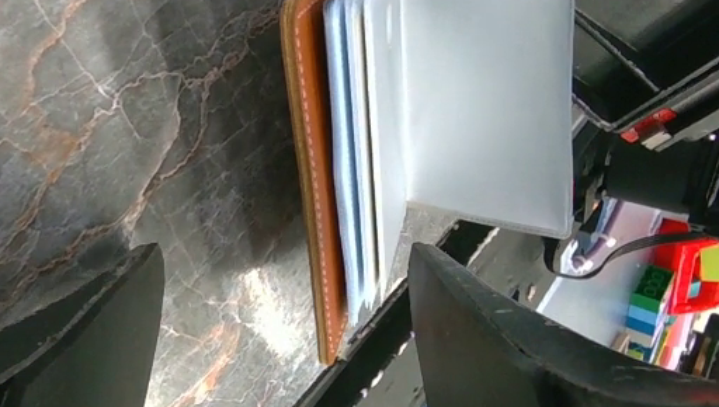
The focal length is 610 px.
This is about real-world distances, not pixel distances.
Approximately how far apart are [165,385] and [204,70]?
0.290 feet

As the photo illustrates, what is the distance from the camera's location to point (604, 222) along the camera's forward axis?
19.99 inches

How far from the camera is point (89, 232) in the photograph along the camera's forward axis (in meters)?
0.14

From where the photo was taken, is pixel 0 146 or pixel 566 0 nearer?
pixel 0 146

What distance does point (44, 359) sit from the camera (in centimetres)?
7.6

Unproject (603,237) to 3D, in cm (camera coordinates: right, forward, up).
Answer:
(18.9, 50.1, -2.7)

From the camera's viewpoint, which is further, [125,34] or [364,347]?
[364,347]

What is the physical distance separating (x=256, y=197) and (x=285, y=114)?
0.03 metres

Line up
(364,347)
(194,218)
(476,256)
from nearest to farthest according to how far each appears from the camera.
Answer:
(194,218), (364,347), (476,256)

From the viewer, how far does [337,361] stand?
263 mm

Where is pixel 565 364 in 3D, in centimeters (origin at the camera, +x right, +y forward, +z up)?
(2.6, 8.1, -2.0)

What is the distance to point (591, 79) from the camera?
0.24 m

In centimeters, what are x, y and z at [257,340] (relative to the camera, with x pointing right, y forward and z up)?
(-3.4, 19.8, -4.5)

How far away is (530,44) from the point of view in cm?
17.4

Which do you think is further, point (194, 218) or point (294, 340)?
point (294, 340)

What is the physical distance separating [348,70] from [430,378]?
71mm

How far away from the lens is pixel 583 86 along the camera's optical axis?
245 millimetres

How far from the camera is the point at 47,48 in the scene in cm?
11.5

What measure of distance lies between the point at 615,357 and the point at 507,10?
11.2 centimetres

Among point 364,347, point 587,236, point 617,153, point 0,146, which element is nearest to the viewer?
point 0,146

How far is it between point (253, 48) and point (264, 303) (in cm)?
8.2

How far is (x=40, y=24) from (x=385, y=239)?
106 mm

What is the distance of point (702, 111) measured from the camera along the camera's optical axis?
0.23 m
